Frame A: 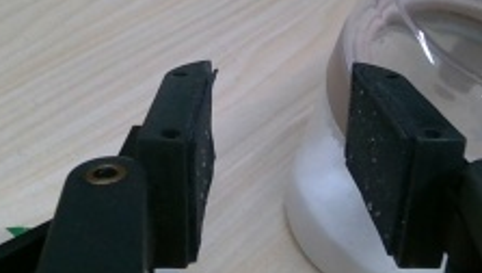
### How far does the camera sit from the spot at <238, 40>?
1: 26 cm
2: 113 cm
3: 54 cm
1

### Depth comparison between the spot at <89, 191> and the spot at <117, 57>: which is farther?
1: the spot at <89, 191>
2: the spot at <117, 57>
2

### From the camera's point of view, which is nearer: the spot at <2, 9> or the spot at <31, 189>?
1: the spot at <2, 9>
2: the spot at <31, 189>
2

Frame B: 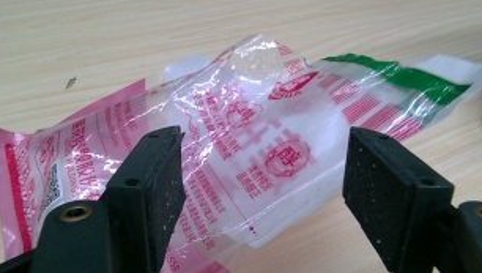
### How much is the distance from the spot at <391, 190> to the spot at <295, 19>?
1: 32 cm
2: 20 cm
1

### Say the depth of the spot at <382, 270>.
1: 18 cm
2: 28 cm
1

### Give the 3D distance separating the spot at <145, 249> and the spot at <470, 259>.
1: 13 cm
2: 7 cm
2

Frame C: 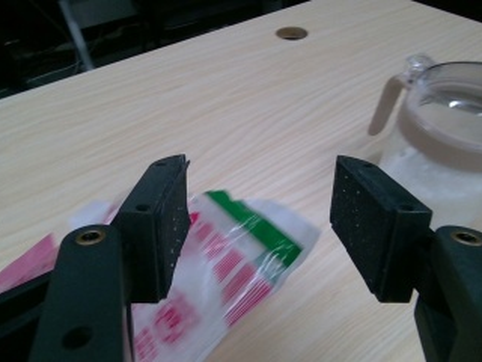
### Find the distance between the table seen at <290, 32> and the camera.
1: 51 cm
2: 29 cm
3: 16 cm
1

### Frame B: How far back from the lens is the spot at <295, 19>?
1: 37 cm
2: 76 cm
1

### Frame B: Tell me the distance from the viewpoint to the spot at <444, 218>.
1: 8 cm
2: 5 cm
1

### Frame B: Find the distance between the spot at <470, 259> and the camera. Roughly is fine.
6 cm

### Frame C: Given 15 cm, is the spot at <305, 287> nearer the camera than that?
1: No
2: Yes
1

